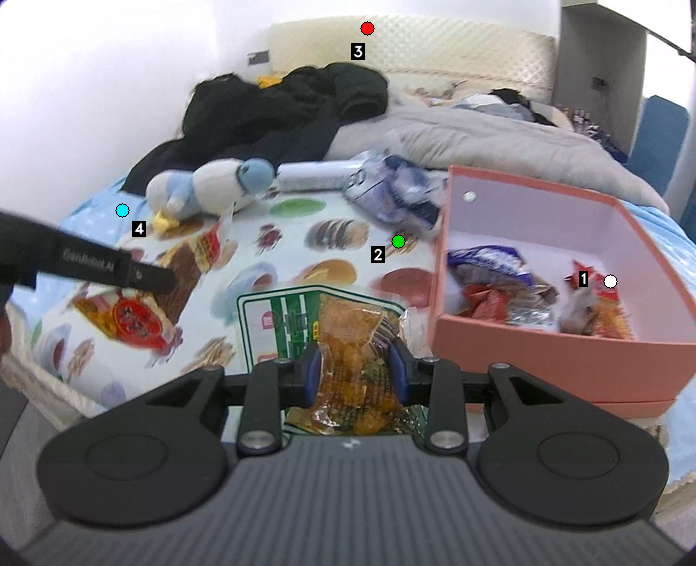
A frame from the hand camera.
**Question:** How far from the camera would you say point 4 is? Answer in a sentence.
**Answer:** From where the picture was taken, point 4 is about 660 millimetres away.

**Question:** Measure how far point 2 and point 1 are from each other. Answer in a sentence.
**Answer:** The straight-line distance between point 2 and point 1 is 355 millimetres.

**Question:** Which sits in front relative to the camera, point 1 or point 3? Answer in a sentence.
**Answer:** Between point 1 and point 3, the lens is nearest to point 1.

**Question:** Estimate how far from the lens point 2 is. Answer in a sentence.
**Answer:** From the viewpoint of this photo, point 2 is 511 millimetres away.

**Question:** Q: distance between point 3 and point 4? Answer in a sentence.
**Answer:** Point 4 lies at a distance from point 3 of about 1692 millimetres.

